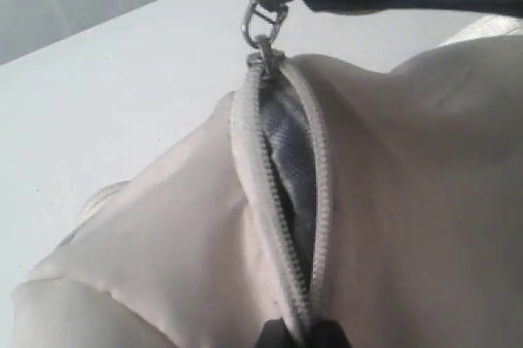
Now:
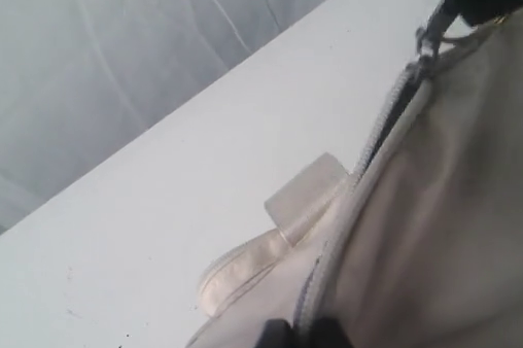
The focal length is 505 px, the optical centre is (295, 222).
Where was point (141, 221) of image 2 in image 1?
[30, 146]
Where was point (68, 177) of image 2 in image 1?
out of view
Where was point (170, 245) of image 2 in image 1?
[58, 181]
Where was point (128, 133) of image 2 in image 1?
[39, 38]
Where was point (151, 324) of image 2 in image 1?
[16, 270]
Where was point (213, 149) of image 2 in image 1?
[133, 80]
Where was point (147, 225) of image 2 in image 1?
[36, 152]
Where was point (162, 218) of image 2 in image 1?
[55, 148]
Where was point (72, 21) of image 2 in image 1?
out of view
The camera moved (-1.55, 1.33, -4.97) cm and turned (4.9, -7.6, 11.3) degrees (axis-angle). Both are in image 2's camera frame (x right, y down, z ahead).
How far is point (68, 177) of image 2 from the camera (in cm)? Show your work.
Match in image 1: out of view, so can't triangulate
Depth by eye ≈ 64.8 cm
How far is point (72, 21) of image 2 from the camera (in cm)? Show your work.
Match in image 1: out of view, so can't triangulate
Depth by eye ≈ 51.8 cm
